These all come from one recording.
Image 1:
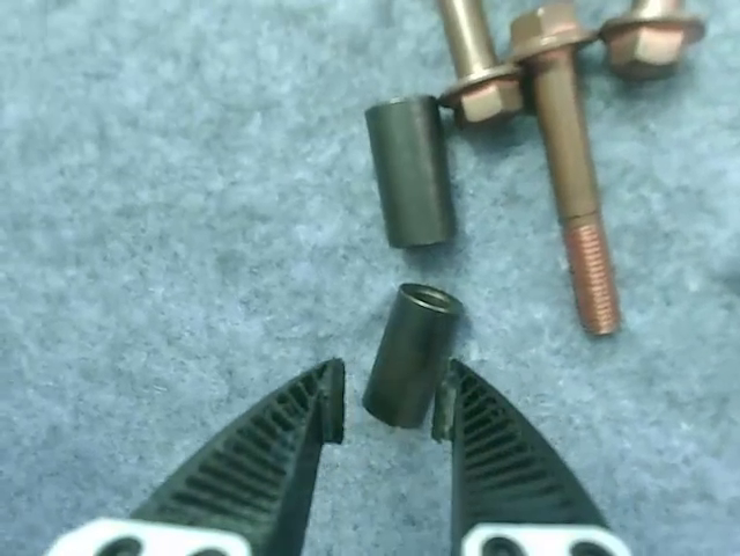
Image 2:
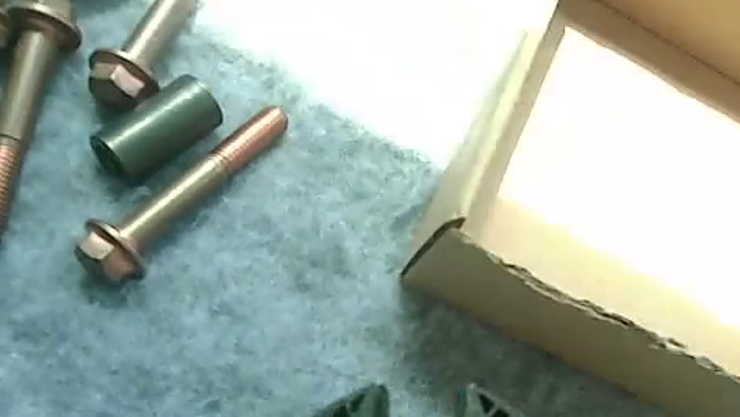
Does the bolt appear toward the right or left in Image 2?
Left.
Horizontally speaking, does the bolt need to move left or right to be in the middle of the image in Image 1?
Left.
